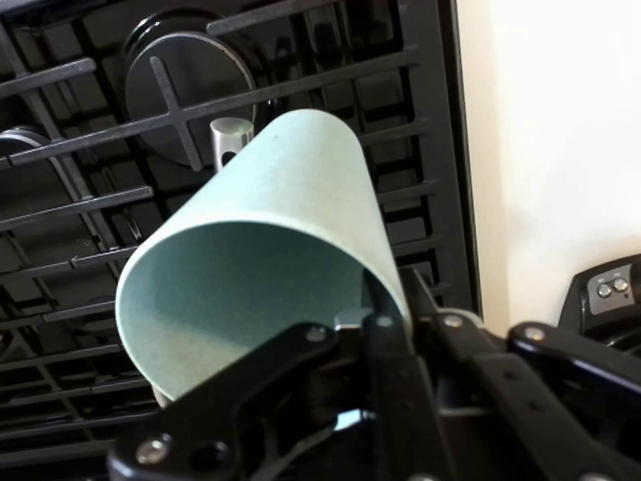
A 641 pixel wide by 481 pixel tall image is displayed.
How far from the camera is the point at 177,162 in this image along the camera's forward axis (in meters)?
0.414

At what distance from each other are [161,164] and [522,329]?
1.177 feet

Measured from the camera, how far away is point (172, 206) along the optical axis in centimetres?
43.9

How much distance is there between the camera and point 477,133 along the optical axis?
40.4 cm

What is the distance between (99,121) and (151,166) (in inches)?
2.11

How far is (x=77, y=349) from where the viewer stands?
52.0 centimetres

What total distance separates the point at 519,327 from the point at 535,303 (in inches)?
15.82

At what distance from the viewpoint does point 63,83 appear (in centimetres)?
37.8

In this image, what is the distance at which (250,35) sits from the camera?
1.190 feet

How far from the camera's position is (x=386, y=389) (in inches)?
3.69

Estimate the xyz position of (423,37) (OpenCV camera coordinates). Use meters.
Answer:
(0.069, -0.137, 0.334)

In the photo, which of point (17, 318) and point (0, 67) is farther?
point (17, 318)

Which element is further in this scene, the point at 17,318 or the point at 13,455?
the point at 13,455

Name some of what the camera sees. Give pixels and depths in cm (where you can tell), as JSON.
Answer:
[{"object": "black stove", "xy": [33, 247], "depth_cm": 46.8}, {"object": "empty-looking cup", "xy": [300, 180]}]

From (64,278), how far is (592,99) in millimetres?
503

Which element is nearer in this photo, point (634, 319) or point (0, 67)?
point (0, 67)

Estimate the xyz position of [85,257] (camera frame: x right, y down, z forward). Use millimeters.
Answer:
(-216, 16, 443)

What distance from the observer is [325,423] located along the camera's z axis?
0.122 m
